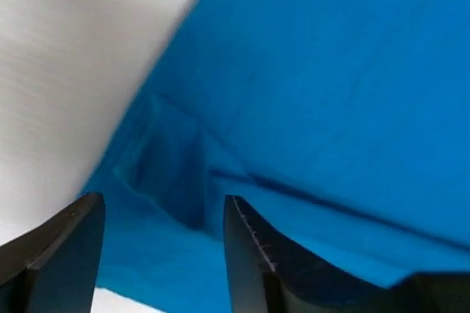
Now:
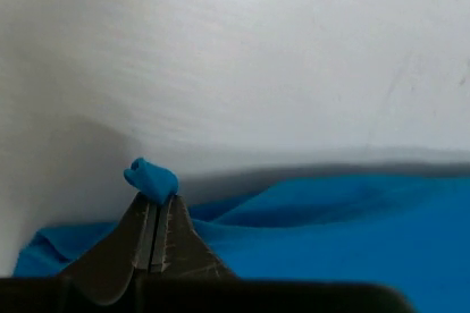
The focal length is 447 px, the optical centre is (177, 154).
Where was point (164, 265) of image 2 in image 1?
on the gripper
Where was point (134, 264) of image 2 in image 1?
on the gripper
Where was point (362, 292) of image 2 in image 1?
on the gripper
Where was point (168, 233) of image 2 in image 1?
on the gripper
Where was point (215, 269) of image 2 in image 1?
on the gripper
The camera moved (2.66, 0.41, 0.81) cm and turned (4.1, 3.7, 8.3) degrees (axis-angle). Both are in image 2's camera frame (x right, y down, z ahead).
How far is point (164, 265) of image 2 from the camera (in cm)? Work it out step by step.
Same point in image 1: it moves with the camera, so can't triangulate
Depth ≈ 8.6 cm
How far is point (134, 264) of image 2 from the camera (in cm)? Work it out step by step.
Same point in image 1: it moves with the camera, so can't triangulate
Depth ≈ 8.7 cm
